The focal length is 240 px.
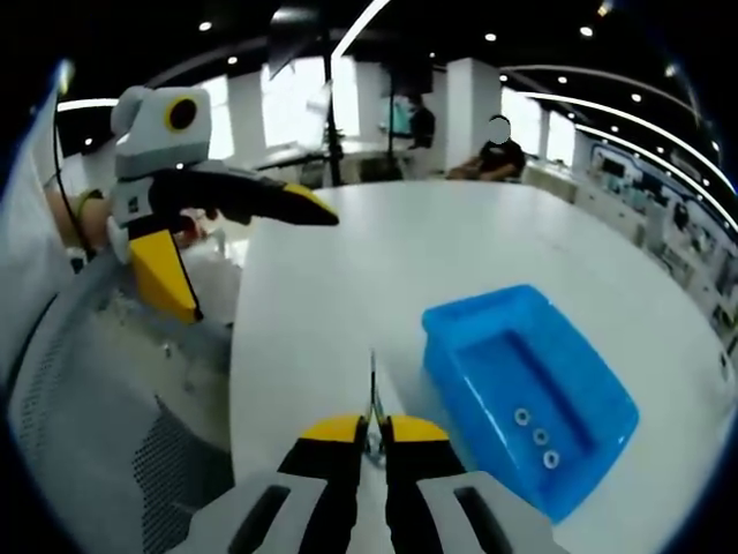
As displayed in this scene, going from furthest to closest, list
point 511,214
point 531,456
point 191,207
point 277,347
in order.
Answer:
point 511,214
point 277,347
point 191,207
point 531,456

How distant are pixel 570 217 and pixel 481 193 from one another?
0.33 m

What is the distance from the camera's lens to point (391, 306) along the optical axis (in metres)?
0.26

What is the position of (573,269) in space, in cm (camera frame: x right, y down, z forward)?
(36.1, -5.0, 32.5)

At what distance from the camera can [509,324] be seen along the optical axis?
0.21 metres

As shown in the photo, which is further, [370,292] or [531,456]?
[370,292]

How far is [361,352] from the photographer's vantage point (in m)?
0.21

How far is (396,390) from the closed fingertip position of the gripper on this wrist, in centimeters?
6.0

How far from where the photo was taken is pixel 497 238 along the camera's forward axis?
15.89 inches

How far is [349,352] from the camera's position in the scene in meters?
0.21

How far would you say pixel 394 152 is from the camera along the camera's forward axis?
6.128ft

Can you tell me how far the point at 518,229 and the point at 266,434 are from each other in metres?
0.55

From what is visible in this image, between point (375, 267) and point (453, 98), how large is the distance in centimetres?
439.5

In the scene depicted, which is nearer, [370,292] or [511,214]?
[370,292]

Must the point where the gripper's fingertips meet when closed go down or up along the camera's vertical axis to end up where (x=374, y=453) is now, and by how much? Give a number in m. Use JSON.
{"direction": "down", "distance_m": 0.044}

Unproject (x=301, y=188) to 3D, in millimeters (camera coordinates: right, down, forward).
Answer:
(-51, -79, 159)

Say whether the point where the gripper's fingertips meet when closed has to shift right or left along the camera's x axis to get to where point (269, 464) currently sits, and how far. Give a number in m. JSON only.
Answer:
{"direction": "left", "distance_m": 0.076}

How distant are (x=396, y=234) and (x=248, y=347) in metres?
0.29

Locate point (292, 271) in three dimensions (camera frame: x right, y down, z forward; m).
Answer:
(-0.109, -0.035, 0.321)

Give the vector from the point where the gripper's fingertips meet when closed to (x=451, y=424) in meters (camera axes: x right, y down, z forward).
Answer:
(0.055, 0.032, 0.031)

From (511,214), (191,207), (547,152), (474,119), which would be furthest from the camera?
(547,152)

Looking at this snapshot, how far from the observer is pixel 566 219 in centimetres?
55.1

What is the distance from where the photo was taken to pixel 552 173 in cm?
220.8

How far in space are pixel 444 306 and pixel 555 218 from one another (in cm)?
65.3

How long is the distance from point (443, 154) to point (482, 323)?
15.704ft

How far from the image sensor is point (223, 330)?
22.8cm

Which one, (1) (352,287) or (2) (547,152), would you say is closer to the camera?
(1) (352,287)
